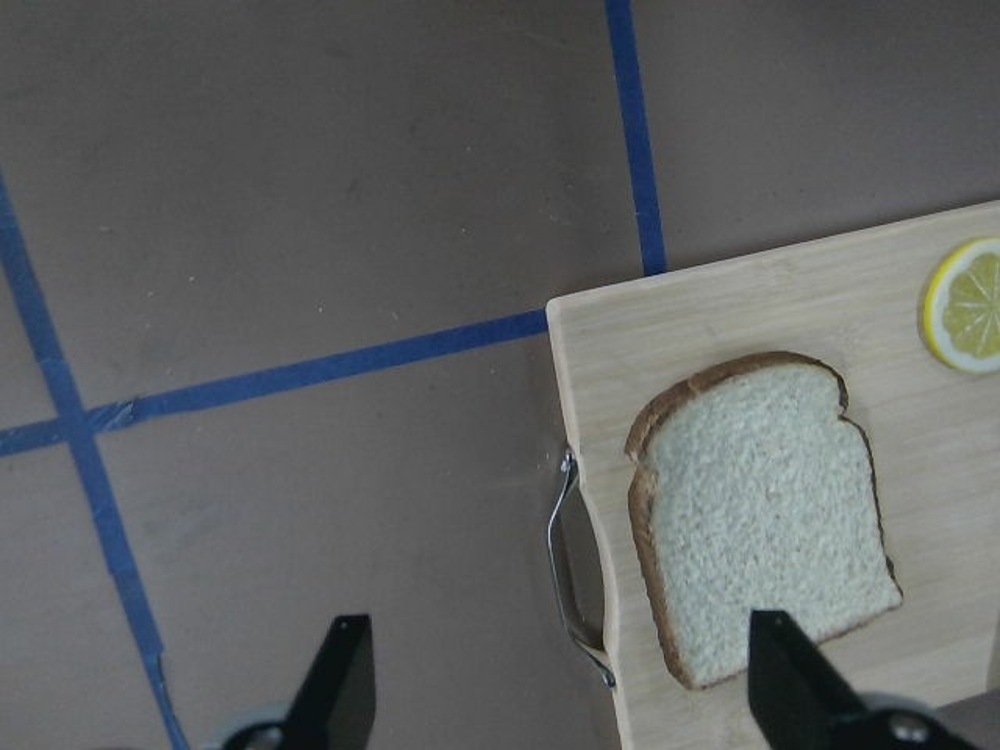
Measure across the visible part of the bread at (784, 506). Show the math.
Physical span ~ 10.5 cm
Endpoints: (637, 544), (873, 484)
Apparent span = sqrt((873 - 637)**2 + (544 - 484)**2) = 244 px
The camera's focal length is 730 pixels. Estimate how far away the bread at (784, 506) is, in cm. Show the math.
Distance from the camera = focal length * physical span / apparent span = 730 * 10.5 / 244 = 31.4 cm
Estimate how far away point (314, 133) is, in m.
0.268
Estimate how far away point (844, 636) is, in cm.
33.9
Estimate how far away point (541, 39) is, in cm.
27.3
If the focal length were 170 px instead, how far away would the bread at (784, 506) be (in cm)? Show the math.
Distance from the camera = focal length * physical span / apparent span = 170 * 10.5 / 244 = 7.3 cm
